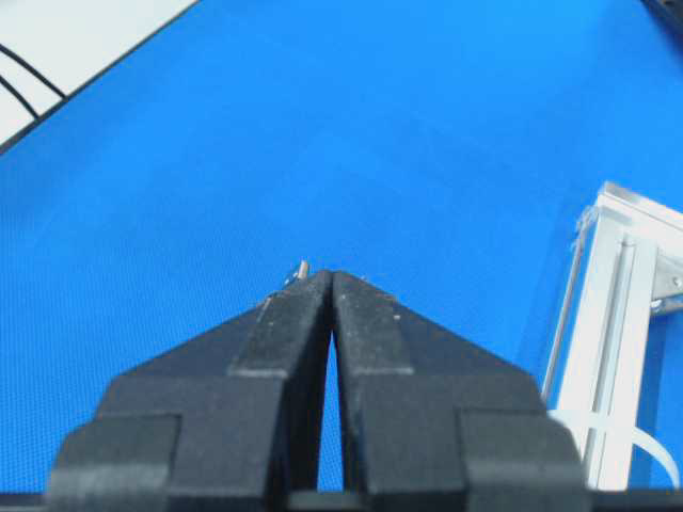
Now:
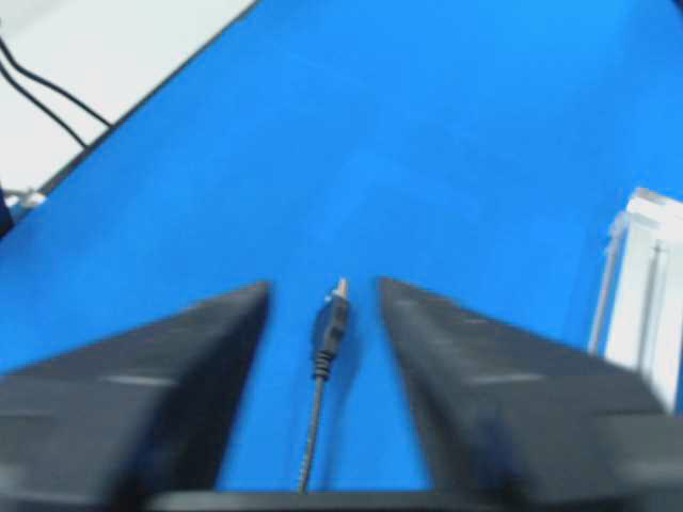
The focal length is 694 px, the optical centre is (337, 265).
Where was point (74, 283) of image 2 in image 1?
[14, 254]
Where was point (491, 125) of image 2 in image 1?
[461, 115]
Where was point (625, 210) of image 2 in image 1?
[593, 205]
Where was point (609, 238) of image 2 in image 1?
[576, 231]
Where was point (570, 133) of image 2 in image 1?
[540, 127]
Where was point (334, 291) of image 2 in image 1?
[294, 274]
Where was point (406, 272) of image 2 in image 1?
[368, 257]
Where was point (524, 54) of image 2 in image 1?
[496, 47]
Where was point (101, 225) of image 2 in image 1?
[48, 196]
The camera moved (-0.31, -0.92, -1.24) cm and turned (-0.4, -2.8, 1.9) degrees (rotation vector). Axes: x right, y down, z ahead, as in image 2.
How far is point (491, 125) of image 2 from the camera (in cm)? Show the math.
Match in image 1: (461, 115)
Lens distortion: small
With the camera's turn undone = (461, 115) rotated by (0.4, 2.8, -1.9) degrees = (491, 104)
Parallax in y = 104 - 125 = -21 px
Pixels from centre = 104 - 265 = -161 px
Depth = (focal length * move down - pixels from centre * move ahead) / parallax = (694 * (-0.92) - (-161) * (-1.24)) / (-21) = (-638.48 - 199.64) / (-21) = -838.12 / (-21) = 39.9 cm
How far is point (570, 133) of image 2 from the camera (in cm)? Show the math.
Match in image 1: (540, 127)
Lens distortion: small
With the camera's turn undone = (540, 127) rotated by (0.4, 2.8, -1.9) degrees = (573, 112)
Parallax in y = 112 - 133 = -21 px
Pixels from centre = 112 - 265 = -153 px
Depth = (focal length * move down - pixels from centre * move ahead) / parallax = (694 * (-0.92) - (-153) * (-1.24)) / (-21) = (-638.48 - 189.72) / (-21) = -828.2 / (-21) = 39.4 cm
